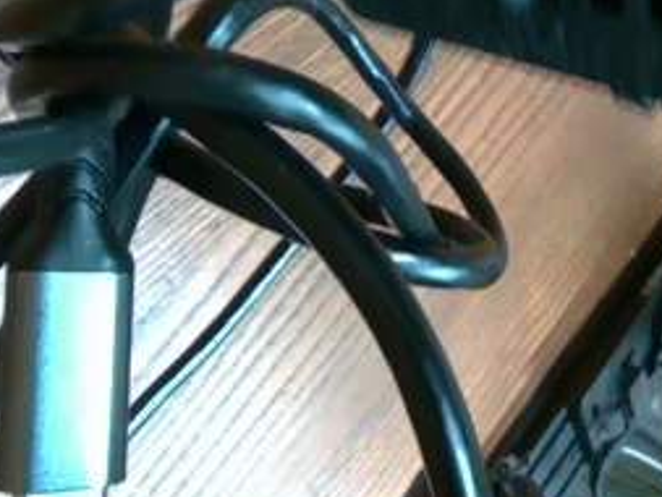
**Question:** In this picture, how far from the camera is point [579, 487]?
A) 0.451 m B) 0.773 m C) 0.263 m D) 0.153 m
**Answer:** A

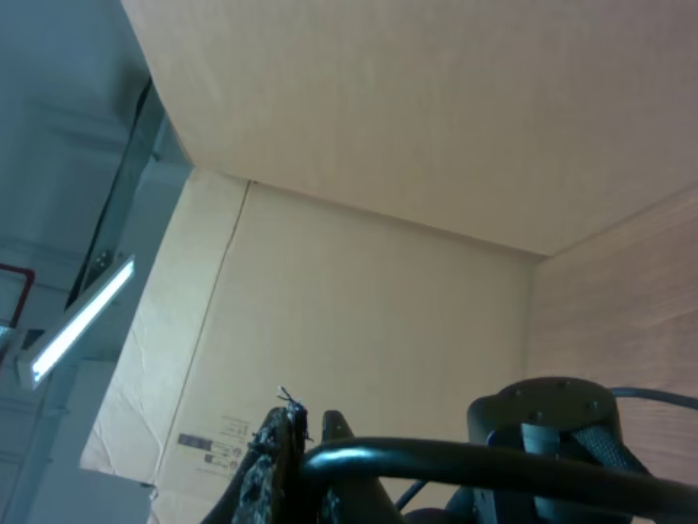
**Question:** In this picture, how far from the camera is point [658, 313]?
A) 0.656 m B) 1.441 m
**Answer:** A

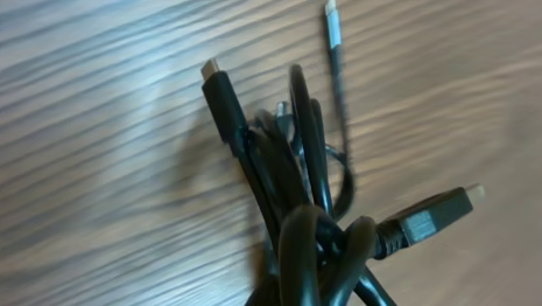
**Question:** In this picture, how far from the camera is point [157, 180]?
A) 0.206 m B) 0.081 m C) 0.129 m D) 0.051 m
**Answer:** A

